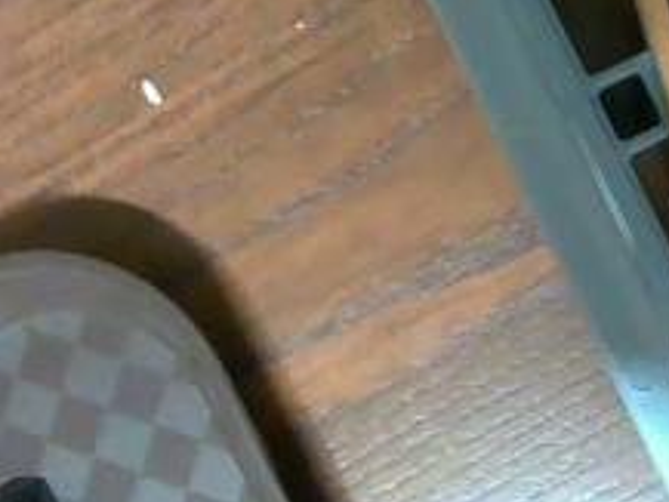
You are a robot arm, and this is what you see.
Between the surface at (60, 38) and the surface at (531, 195), which is nearer the lens? -> The surface at (531, 195) is nearer.
Between the surface at (16, 103) and the surface at (568, 411), which is nearer the lens? -> The surface at (568, 411) is nearer.
Checking: how far is the surface at (16, 103) from the surface at (60, 38)? -> Close to 2.0 cm.
Can you estimate how far the surface at (414, 47) is from the surface at (568, 411)? -> About 9.5 cm.
What is the depth value of the surface at (192, 115)? -> 25.7 cm, roughly.
From this vantage point, how far off is the surface at (35, 269)? -> I'd estimate 26.3 cm.
